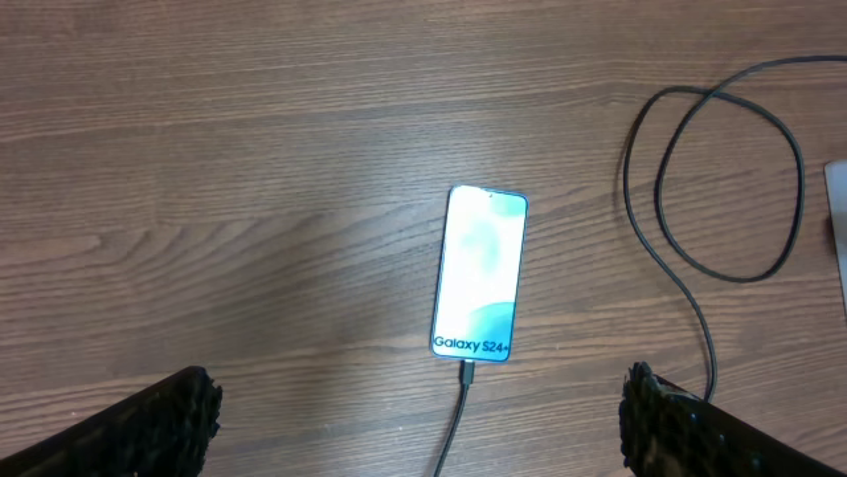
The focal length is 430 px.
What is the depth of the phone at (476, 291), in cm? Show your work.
True size ≈ 15.7 cm
Edges: (469, 358), (489, 189)
Apparent size = √((489 − 469)² + (358 − 189)²) = 170 px
Depth = focal length × true size / apparent size = 430 × 15.7 / 170 = 39.7 cm
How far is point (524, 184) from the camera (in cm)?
41.7
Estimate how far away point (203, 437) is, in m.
0.093
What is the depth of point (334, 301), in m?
0.388
